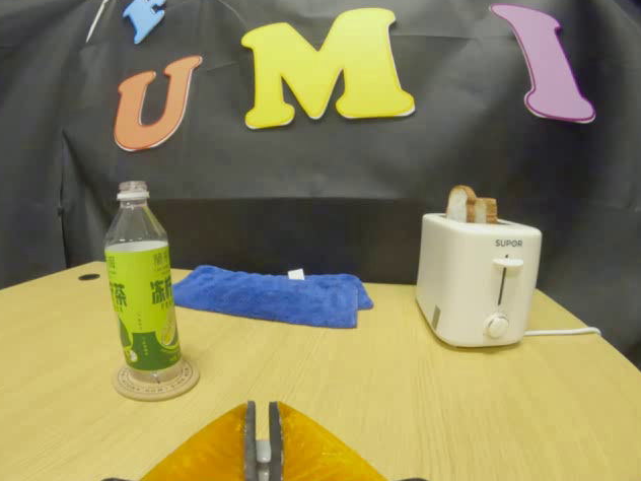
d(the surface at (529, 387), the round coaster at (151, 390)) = 37.9 centimetres
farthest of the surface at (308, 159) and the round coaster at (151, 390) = the surface at (308, 159)
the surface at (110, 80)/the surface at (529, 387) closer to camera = the surface at (529, 387)
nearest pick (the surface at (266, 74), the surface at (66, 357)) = the surface at (66, 357)
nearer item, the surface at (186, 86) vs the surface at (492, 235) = the surface at (492, 235)
